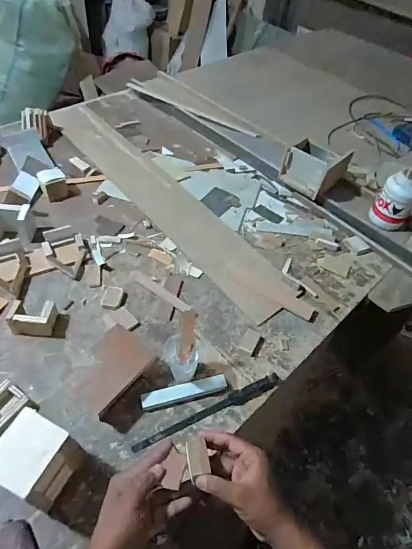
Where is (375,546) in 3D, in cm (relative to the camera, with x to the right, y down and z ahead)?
(58.1, 93.7, 127.6)

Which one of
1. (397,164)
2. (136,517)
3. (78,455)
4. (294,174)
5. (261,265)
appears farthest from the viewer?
(397,164)

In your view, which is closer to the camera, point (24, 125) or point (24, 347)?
point (24, 347)

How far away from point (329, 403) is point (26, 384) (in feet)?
4.197

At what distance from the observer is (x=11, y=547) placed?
53.2 cm

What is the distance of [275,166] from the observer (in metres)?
1.218

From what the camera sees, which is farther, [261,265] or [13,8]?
[13,8]

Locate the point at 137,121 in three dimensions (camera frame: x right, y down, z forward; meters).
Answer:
(-0.247, -0.550, 1.335)

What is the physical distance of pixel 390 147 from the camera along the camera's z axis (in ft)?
4.514

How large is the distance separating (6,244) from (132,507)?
27.26 inches

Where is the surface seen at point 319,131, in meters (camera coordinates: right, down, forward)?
(0.516, -0.652, 1.688)

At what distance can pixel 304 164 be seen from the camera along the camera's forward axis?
3.447 ft

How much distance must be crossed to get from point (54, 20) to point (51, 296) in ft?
7.321

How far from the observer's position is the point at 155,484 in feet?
1.567

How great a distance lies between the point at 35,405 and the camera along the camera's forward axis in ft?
2.232

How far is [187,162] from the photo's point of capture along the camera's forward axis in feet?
3.988

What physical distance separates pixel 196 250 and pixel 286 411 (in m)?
1.000

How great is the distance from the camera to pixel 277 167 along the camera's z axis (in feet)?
3.995

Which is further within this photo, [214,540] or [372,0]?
[372,0]

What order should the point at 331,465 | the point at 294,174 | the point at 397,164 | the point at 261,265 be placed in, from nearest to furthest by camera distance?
the point at 261,265 → the point at 294,174 → the point at 397,164 → the point at 331,465

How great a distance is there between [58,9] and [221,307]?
2.375 m

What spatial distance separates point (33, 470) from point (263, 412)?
4.164 ft

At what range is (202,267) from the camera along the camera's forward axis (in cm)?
92.3
